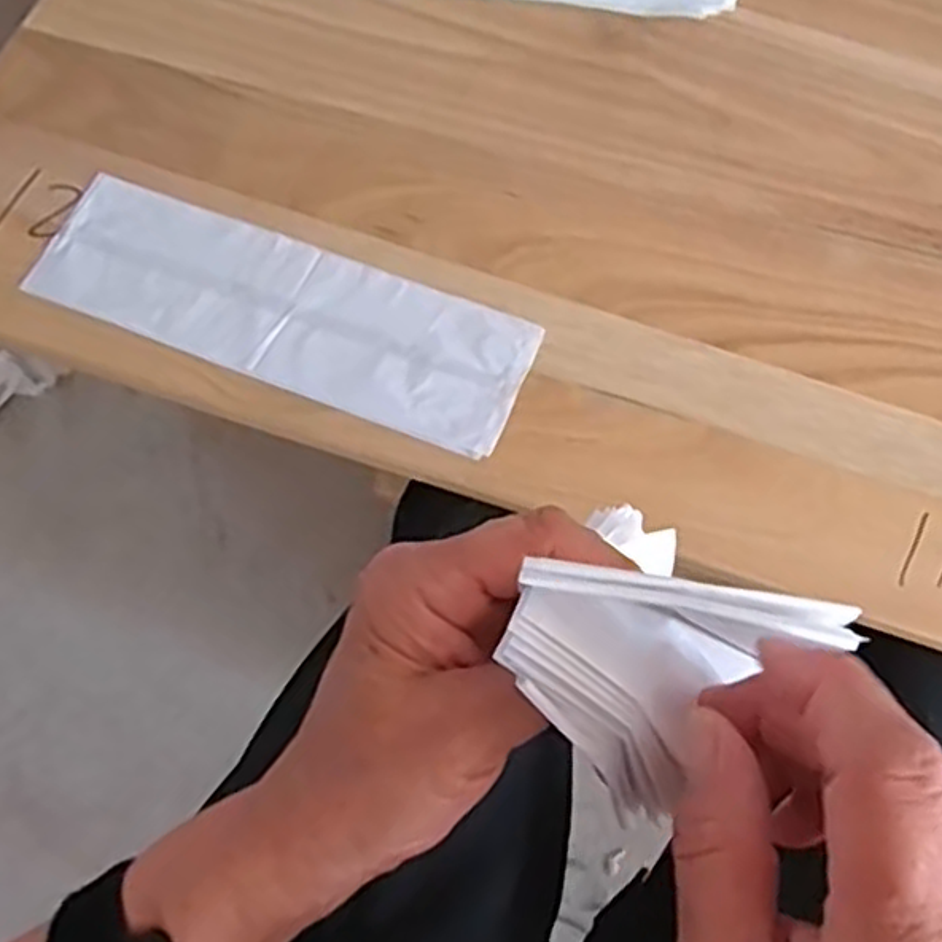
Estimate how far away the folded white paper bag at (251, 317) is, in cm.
48.8
